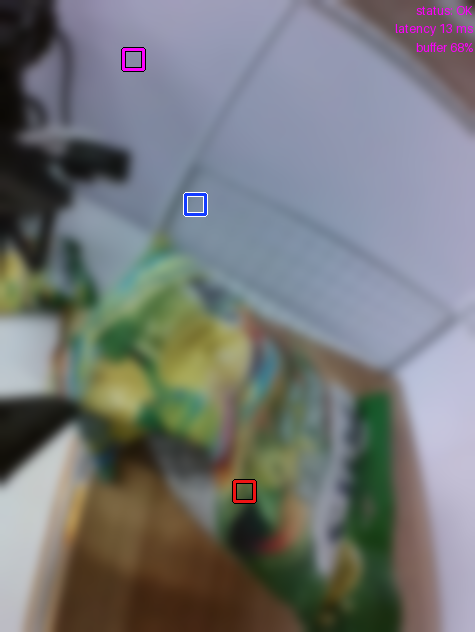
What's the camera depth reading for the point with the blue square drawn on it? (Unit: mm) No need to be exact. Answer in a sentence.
From the lens, the point with the blue square drawn on it is about 171mm away.
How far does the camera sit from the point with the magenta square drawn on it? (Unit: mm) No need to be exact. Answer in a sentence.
The camera sees the point with the magenta square drawn on it at a depth of 440mm.
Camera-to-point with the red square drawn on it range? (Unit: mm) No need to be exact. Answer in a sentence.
The point with the red square drawn on it is at a depth of 96mm.
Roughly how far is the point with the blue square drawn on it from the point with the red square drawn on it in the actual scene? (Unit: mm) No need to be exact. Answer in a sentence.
From the point with the blue square drawn on it to the point with the red square drawn on it it is 132mm.
